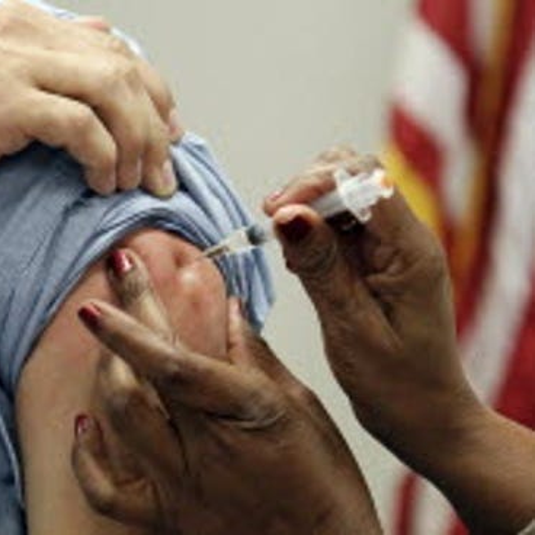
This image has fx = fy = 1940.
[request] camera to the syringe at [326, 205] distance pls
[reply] 101.6cm
